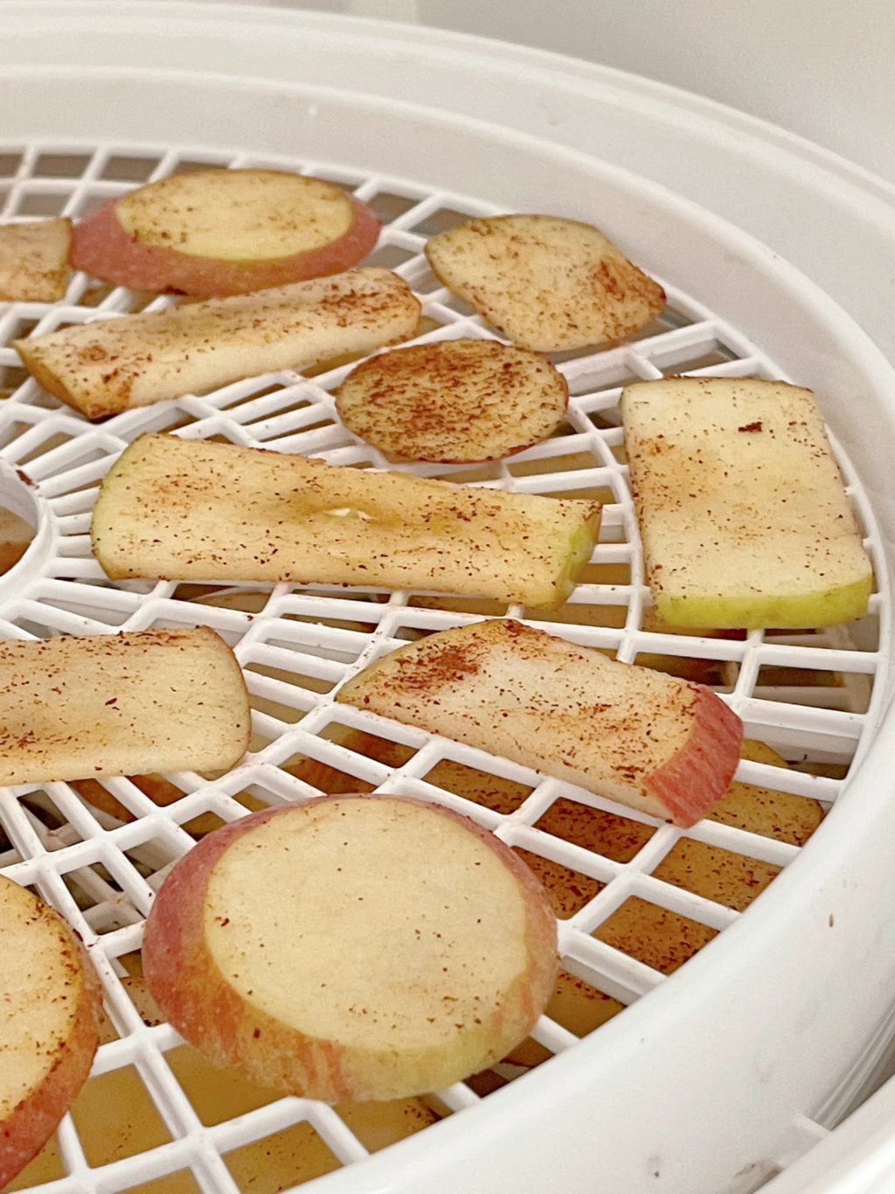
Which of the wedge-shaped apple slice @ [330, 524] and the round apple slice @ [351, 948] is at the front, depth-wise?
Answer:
the round apple slice
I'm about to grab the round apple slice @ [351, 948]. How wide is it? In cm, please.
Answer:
4.9 centimetres
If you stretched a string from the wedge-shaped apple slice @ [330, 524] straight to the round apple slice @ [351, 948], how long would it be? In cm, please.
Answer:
8.9 centimetres
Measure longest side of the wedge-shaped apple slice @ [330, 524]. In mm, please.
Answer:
74 millimetres
